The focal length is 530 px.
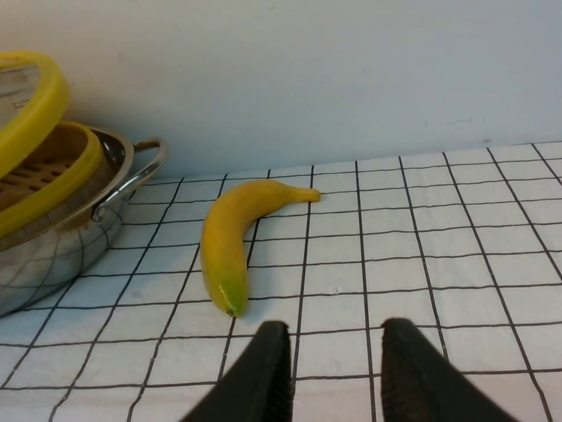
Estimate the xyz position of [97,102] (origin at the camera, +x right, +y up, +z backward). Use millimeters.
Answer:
(-192, 114, -576)

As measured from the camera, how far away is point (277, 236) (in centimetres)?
47.8

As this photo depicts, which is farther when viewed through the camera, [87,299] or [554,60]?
[554,60]

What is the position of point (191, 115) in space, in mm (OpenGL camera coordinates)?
(-95, 102, -577)

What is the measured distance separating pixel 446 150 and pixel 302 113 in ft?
0.543

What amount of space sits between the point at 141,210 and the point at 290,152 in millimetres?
170

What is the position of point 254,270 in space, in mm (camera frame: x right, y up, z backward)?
(-21, -49, -438)

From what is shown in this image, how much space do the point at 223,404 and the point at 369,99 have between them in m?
0.504

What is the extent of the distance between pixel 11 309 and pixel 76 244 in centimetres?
6.9

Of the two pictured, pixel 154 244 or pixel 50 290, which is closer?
pixel 50 290

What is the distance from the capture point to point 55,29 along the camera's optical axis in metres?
0.535

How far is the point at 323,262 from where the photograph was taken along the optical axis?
434 millimetres

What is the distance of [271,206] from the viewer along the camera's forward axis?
0.510m

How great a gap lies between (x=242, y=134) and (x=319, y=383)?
32.9cm

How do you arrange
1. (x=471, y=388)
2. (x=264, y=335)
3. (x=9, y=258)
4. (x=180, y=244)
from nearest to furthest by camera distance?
1. (x=471, y=388)
2. (x=264, y=335)
3. (x=9, y=258)
4. (x=180, y=244)

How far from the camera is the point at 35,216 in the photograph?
1.329 feet

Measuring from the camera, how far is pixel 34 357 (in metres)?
0.385

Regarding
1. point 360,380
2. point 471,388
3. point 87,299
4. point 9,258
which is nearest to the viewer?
point 471,388

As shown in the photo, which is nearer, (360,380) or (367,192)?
(360,380)

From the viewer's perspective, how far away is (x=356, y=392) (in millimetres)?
315

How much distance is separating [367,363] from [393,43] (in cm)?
32.5

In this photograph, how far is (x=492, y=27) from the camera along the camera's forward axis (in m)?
0.505

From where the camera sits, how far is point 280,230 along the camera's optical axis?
487 millimetres
